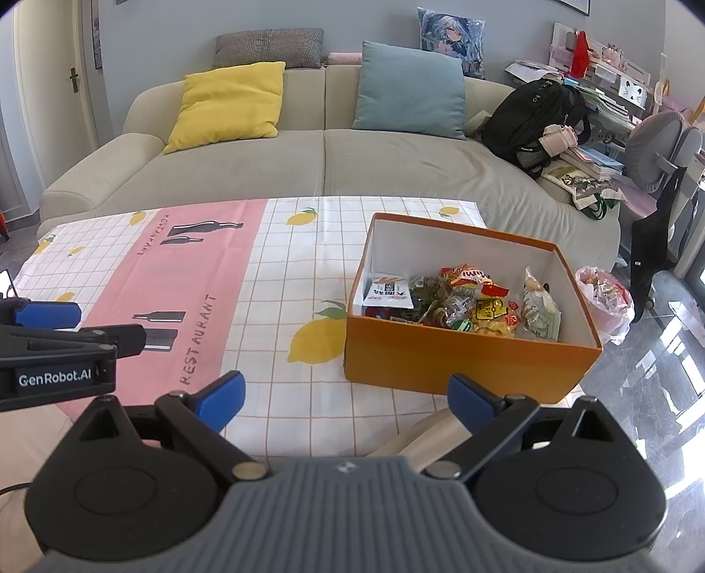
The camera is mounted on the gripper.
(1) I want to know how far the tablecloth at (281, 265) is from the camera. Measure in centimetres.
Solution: Around 54.0 cm.
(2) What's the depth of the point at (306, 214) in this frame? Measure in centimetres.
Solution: 66.6 cm from the camera.
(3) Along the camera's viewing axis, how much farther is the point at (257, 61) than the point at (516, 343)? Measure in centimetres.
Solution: 79.9 cm, approximately.
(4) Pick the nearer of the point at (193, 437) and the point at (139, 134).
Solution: The point at (193, 437) is the nearer one.
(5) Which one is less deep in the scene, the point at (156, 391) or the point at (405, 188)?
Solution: I'd say the point at (156, 391).
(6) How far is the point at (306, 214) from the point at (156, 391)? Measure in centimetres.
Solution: I get 45.4 cm.
